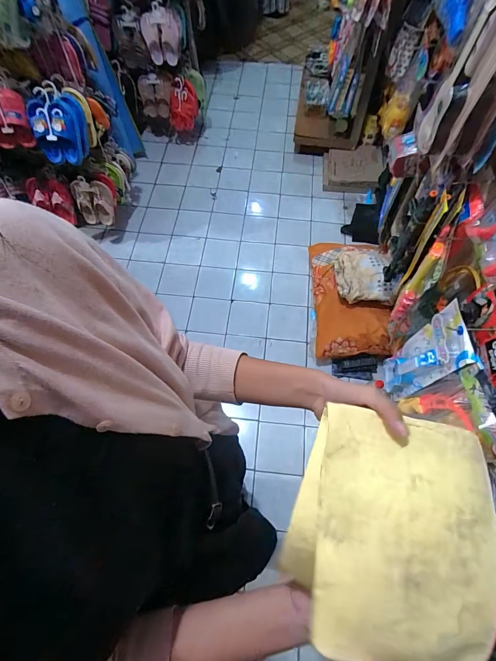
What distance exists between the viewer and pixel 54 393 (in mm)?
205

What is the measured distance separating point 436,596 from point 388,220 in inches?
60.33

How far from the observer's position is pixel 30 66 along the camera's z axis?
118.4 centimetres

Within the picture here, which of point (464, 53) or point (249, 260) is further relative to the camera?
point (249, 260)

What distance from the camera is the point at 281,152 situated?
6.883 feet

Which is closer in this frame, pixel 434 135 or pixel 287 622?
pixel 287 622

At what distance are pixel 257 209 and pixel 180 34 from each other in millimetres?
954

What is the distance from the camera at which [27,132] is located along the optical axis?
1.18 metres

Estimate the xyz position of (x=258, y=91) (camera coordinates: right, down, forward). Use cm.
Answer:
(8.0, -175.7, 235.2)

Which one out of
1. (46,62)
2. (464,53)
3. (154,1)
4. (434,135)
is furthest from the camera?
(154,1)

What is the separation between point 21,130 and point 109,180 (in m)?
0.37

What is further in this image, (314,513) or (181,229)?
(181,229)

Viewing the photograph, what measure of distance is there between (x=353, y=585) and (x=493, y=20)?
0.96 metres

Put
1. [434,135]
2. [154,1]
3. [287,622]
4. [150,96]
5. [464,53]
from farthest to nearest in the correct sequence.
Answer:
[150,96]
[154,1]
[434,135]
[464,53]
[287,622]

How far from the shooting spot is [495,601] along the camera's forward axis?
0.26 m

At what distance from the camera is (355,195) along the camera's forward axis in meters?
1.89

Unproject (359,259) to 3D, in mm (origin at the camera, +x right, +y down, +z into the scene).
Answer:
(510, -327, 1467)

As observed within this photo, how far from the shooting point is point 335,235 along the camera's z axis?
6.029 ft

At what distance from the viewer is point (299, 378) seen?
39.2cm

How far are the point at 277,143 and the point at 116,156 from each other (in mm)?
1086

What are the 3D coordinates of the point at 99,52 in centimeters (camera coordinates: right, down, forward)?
(-64.1, -120.4, 138.8)

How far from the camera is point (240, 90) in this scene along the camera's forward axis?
7.774ft

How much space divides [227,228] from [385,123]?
2.955 feet
